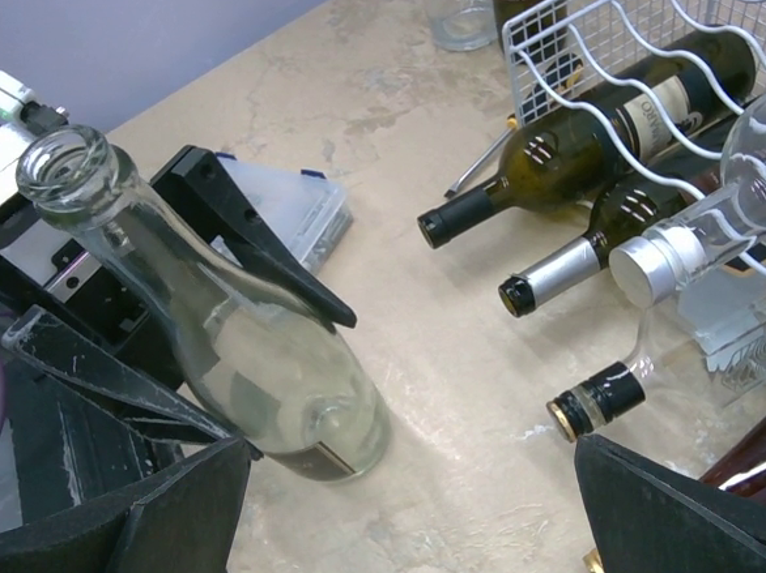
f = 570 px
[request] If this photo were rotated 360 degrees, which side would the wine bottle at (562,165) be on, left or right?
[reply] right
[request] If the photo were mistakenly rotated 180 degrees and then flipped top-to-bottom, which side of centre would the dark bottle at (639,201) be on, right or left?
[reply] left
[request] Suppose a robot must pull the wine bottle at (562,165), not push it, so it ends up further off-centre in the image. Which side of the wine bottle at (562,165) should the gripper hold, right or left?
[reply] right
